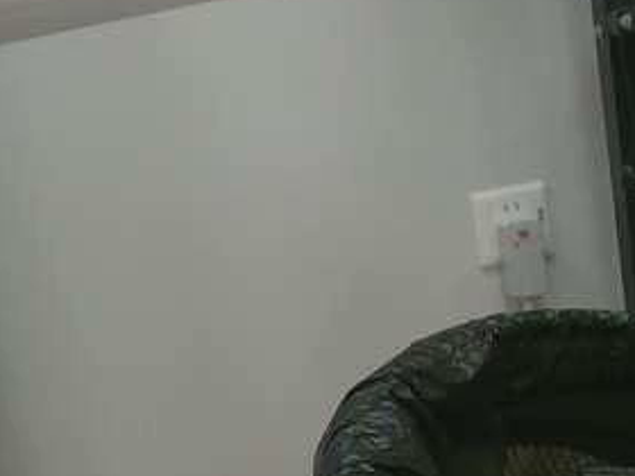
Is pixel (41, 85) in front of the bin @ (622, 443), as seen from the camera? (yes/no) no
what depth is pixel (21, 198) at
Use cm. 98.2 centimetres
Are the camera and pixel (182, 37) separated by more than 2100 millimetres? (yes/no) no
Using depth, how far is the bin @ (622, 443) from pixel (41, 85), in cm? 82.1 centimetres
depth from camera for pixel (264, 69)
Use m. 0.986 metres
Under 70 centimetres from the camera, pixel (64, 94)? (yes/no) no
